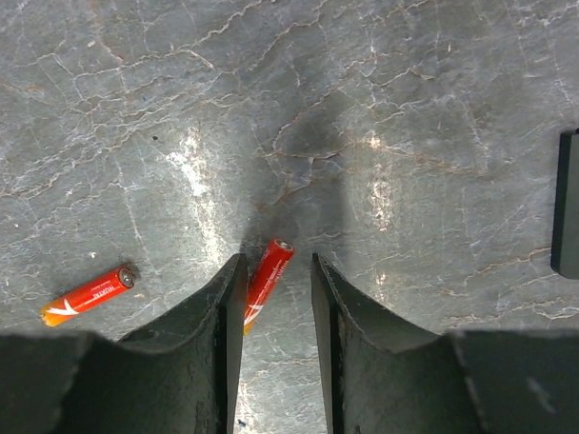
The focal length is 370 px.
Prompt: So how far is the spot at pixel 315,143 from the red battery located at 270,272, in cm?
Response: Approximately 5.3 centimeters

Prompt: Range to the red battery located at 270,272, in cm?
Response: Approximately 14.9 centimeters

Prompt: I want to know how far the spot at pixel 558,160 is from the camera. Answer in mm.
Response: Approximately 137 millimeters

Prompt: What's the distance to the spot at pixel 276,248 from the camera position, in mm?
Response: Approximately 144 millimeters

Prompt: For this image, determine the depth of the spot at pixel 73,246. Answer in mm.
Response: Approximately 155 millimeters

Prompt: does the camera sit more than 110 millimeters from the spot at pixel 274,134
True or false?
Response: True

